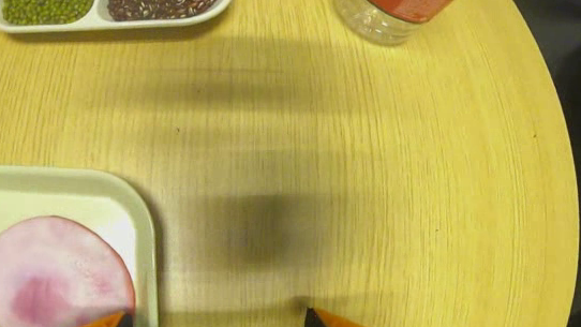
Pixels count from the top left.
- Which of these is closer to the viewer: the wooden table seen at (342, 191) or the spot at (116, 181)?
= spot at (116, 181)
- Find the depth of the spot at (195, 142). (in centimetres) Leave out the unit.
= 16
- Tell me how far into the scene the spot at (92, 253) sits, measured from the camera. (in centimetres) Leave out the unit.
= 13
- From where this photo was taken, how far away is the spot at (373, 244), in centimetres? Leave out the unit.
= 17
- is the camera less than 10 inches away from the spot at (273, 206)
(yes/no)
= yes
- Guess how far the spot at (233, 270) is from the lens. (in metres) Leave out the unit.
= 0.15
